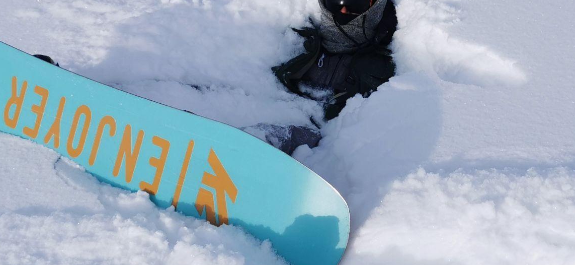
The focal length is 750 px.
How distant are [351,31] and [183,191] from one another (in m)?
1.32

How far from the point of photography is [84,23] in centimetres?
364

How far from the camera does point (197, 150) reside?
275 centimetres

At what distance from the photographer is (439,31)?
3.49m

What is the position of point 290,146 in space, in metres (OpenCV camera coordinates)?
(0.02, 0.06, 3.31)

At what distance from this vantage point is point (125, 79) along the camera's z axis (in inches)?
134

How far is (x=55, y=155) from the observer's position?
2904 mm

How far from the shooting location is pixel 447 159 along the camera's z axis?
2756 millimetres

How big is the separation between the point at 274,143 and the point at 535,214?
48.2 inches

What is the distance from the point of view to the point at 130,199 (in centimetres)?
274

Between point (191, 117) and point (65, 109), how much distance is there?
1.69 feet

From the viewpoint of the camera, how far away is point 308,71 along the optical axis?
373 centimetres

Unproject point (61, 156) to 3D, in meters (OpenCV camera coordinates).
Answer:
(-0.84, 0.08, 2.91)

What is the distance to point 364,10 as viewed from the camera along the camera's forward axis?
11.7 ft

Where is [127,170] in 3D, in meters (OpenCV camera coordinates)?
(-0.58, 0.13, 2.81)
